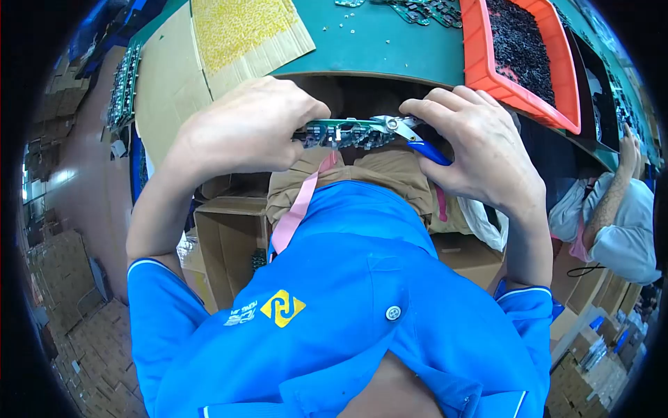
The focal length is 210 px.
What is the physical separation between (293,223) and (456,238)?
81.1 centimetres

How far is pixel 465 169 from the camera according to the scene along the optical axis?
152 mm

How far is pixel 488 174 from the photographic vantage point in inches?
5.43

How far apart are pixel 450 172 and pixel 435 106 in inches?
2.34

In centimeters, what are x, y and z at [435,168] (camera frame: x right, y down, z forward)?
(8.4, -5.1, 18.3)

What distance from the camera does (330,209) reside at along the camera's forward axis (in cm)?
33.3

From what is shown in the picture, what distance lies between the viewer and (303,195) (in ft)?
1.214

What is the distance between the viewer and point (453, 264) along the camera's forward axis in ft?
2.592

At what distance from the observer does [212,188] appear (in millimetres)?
738

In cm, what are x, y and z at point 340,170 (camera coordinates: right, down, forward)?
(-1.0, -10.5, 42.1)

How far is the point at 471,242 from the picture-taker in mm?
864

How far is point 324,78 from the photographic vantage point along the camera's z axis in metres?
0.436

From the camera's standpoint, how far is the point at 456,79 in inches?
8.47

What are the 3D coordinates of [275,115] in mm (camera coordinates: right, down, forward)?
(-49, -75, 130)
